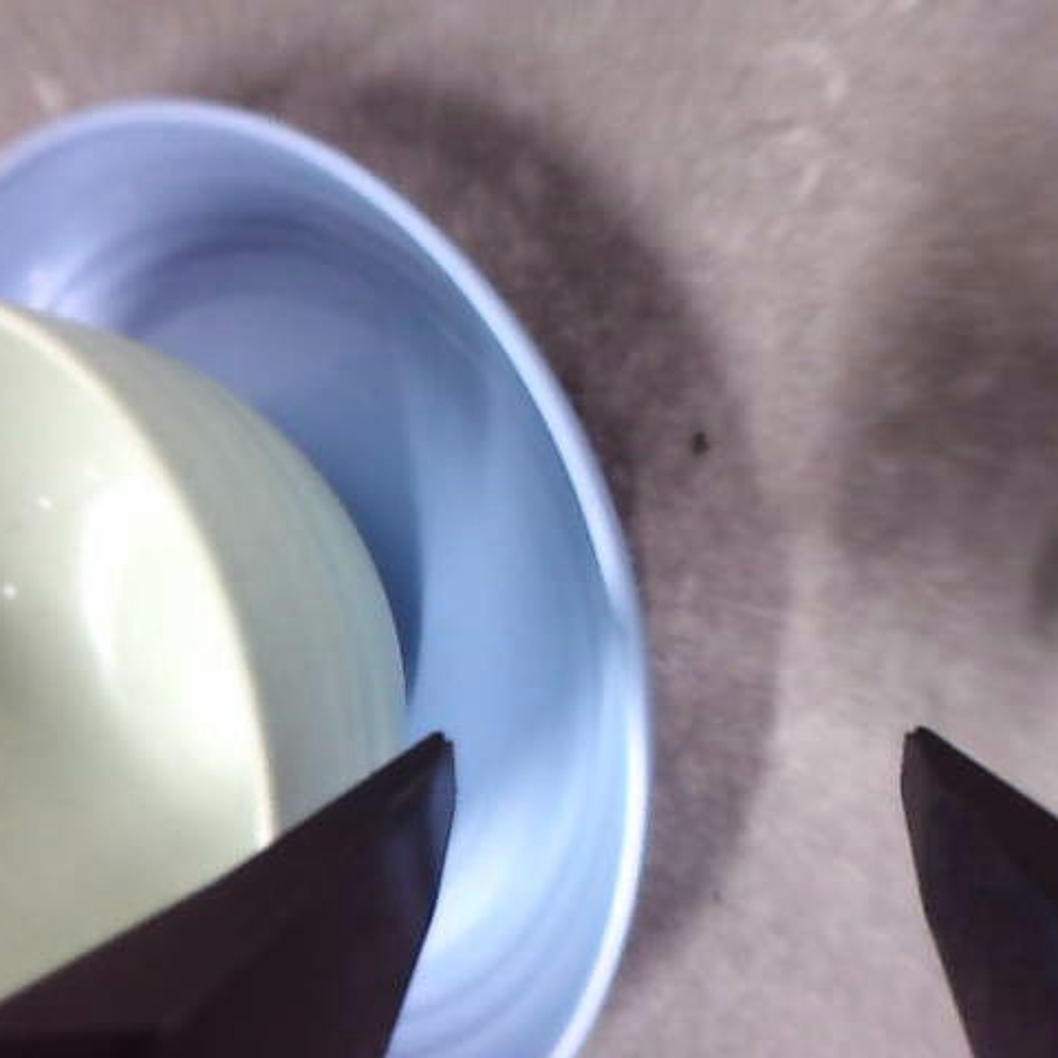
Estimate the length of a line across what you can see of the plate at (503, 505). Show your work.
Actual span ≈ 16.6 cm
Edges: (126, 107), (614, 971)
Apparent span = √((614 − 126)² + (971 − 107)²) = 992 px
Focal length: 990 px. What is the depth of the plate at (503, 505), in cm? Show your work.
Distance from the camera = focal length × actual span ÷ apparent span = 990 × 16.6 ÷ 992 = 16.6 cm
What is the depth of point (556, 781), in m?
0.176
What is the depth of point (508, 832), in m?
0.182
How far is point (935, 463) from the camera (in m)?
0.146
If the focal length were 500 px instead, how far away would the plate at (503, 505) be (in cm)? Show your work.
Distance from the camera = focal length × actual span ÷ apparent span = 500 × 16.6 ÷ 992 = 8.4 cm
